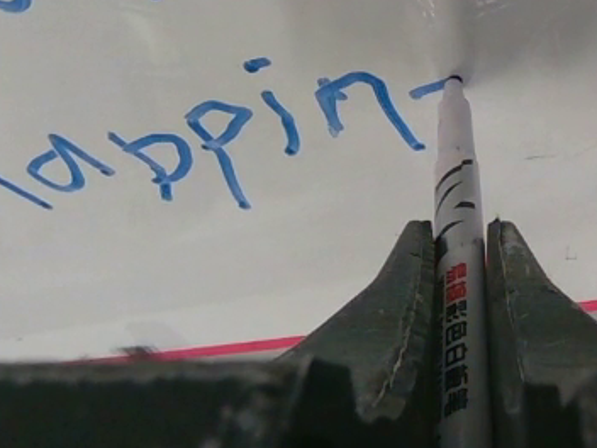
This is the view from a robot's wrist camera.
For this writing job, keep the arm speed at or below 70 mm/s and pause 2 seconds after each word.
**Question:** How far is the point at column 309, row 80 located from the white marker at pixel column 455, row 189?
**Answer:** 2.5 in

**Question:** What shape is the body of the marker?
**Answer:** A long, thin cylinder

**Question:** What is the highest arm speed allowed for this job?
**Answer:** 70 mm/s

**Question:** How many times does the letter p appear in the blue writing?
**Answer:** Two

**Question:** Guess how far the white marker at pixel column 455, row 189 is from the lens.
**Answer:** 5.5 in

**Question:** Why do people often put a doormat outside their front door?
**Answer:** To wipe dirt off shoes

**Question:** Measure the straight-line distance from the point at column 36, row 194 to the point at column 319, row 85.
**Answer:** 3.9 in

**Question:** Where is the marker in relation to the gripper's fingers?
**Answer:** Between them

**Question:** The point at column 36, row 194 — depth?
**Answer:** 9.5 in

